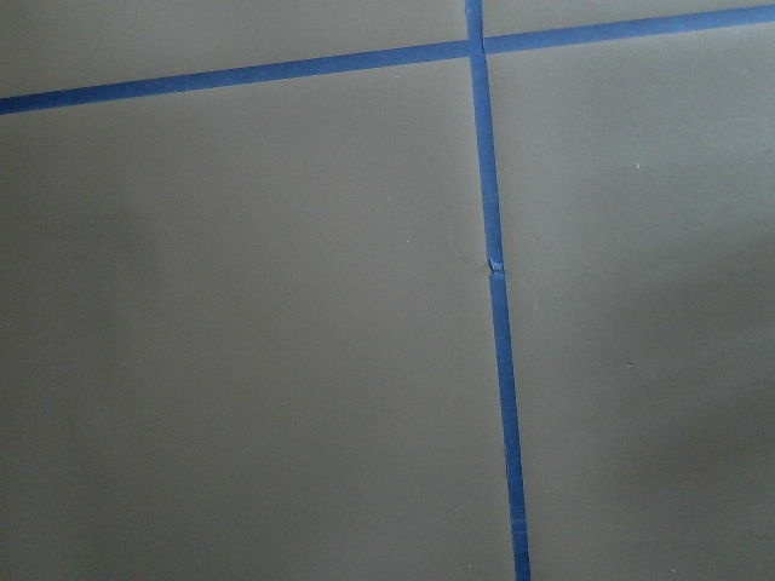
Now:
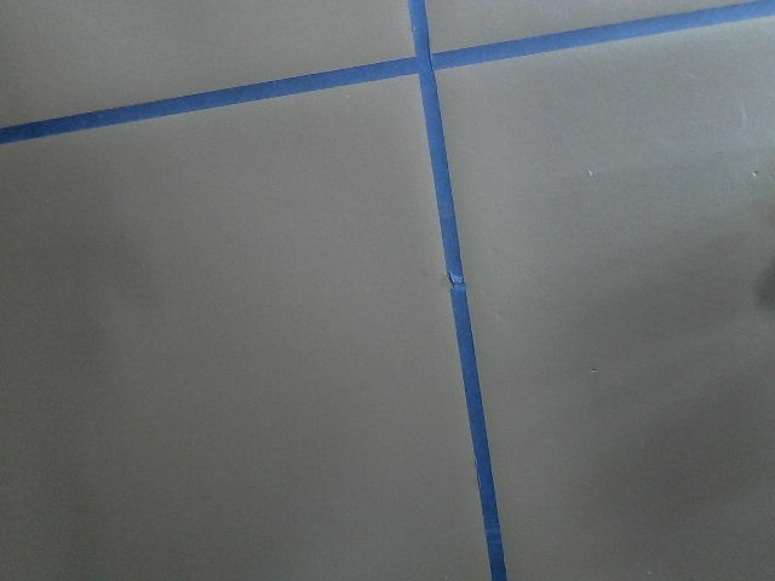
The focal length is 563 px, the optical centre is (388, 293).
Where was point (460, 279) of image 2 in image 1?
[500, 266]
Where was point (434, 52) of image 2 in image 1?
[486, 36]
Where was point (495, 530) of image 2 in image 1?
[522, 521]
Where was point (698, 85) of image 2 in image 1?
[751, 82]
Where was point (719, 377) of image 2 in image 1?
[756, 377]
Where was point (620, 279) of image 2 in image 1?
[662, 274]
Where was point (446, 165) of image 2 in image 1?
[492, 150]
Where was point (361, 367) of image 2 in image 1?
[395, 350]
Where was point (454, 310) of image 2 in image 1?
[493, 297]
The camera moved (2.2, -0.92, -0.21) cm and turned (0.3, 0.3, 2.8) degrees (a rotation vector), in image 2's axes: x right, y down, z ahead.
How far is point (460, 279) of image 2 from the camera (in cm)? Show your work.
In image 1: (500, 266)
Lens distortion: small
Corrected for the turn = (500, 266) rotated by (-0.3, -0.3, -2.8) degrees = (496, 264)
Disparity in x = 496 - 460 = 36 px
Pixels from centre = 496 - 388 = 108 px
Depth = (focal length * move right - pixels from centre * move ahead) / disparity = (563 * 2.2 - 108 * (-0.21)) / 36 = (1238.6 - (-22.68)) / 36 = 1261.28 / 36 = 35.0 cm
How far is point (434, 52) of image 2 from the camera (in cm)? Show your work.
In image 1: (486, 36)
Lens distortion: small
Corrected for the turn = (486, 36) rotated by (-0.3, -0.3, -2.8) degrees = (470, 35)
Disparity in x = 470 - 434 = 36 px
Pixels from centre = 470 - 388 = 82 px
Depth = (focal length * move right - pixels from centre * move ahead) / disparity = (563 * 2.2 - 82 * (-0.21)) / 36 = (1238.6 - (-17.22)) / 36 = 1255.82 / 36 = 34.9 cm
